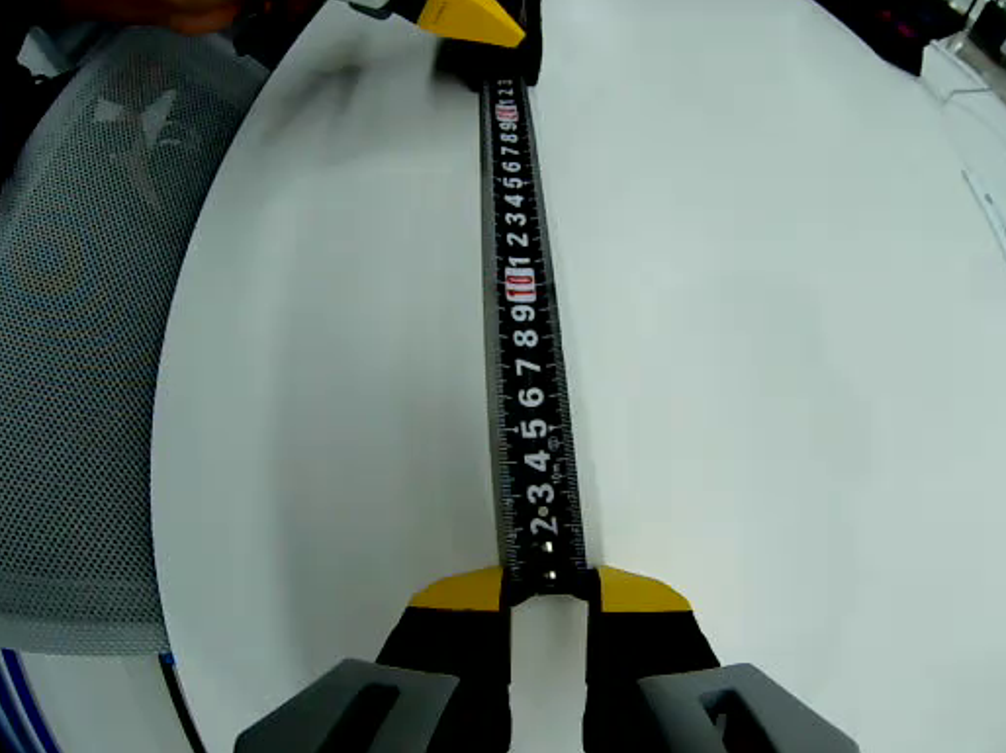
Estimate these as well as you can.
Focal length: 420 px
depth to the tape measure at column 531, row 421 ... 12 centimeters.
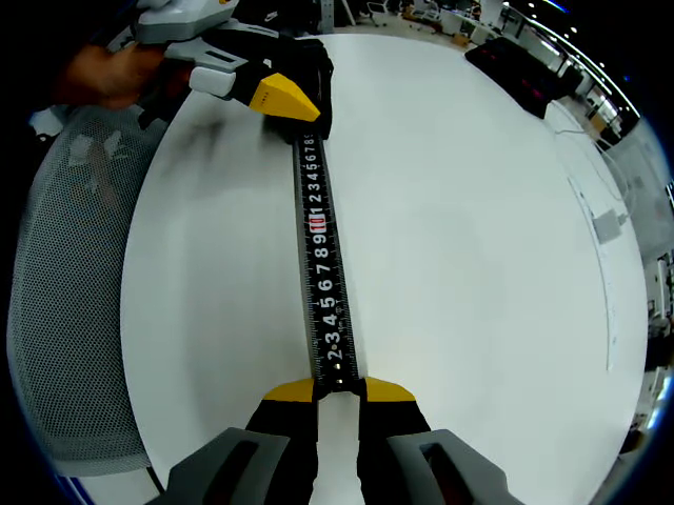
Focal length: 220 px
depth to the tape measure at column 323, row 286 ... 12 centimeters.
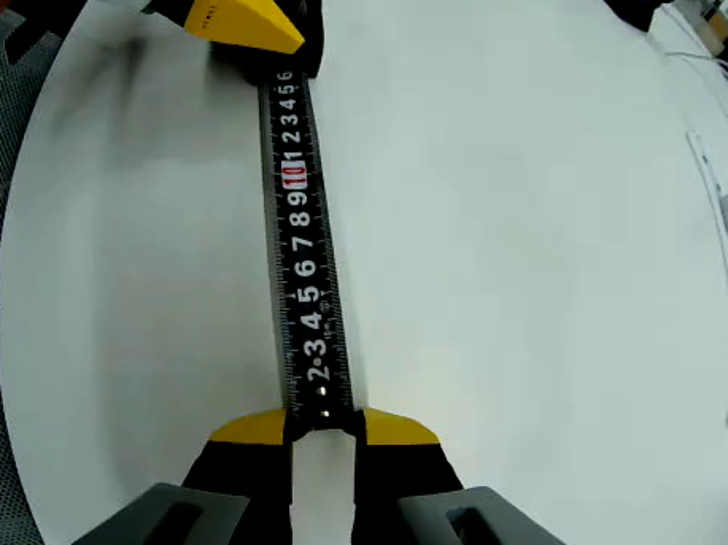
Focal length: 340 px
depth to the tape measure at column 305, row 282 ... 12 centimeters.
